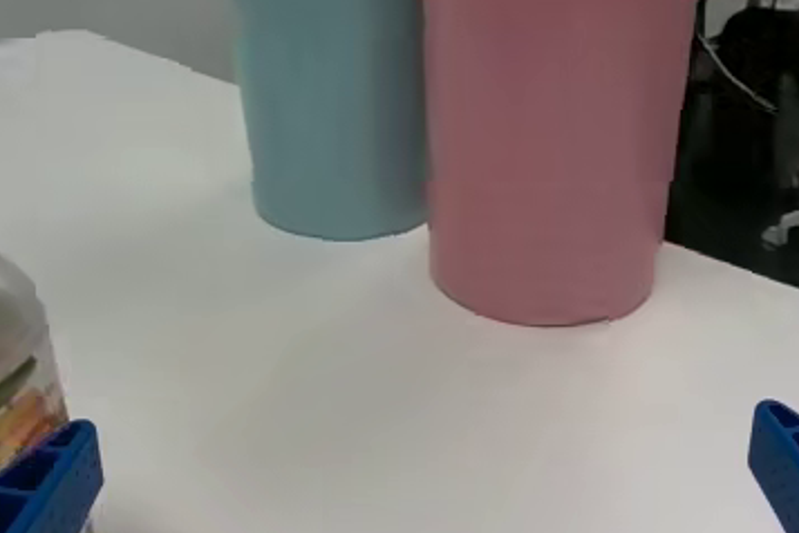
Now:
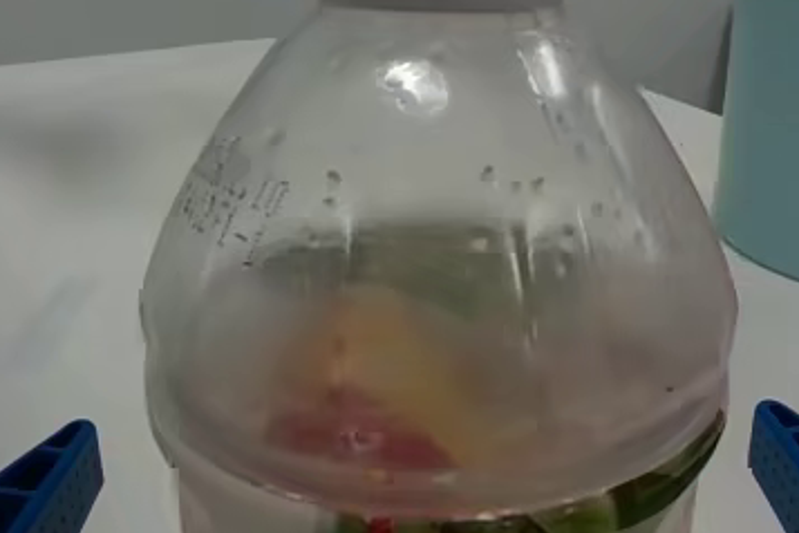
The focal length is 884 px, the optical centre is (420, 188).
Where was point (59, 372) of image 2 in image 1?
out of view
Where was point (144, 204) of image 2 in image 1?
out of view
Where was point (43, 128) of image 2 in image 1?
out of view
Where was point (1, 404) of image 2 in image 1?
out of view
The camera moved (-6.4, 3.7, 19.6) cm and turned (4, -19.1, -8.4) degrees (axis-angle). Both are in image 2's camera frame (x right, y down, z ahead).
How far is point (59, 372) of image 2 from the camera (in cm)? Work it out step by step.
Same point in image 1: out of view, so can't triangulate
Estimated depth ≈ 34.6 cm
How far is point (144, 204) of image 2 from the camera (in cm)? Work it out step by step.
Same point in image 1: out of view, so can't triangulate
Estimated depth ≈ 50.7 cm
